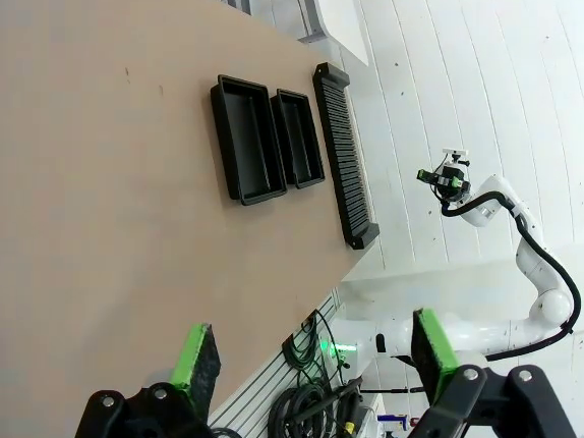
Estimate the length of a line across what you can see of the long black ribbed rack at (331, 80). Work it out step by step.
Actual span ≈ 47.3 cm
Edge pixels: (328, 63), (364, 248)
Apparent span = √((364 − 328)² + (248 − 63)²) = 188 px
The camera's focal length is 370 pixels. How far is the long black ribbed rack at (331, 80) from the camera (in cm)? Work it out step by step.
Distance from the camera = focal length × actual span / apparent span = 370 × 47.3 / 188 = 93.1 cm
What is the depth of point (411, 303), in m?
2.091
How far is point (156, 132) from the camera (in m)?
0.395
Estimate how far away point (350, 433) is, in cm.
101.3
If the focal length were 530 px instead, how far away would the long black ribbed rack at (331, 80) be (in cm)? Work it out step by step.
Distance from the camera = focal length × actual span / apparent span = 530 × 47.3 / 188 = 133.3 cm
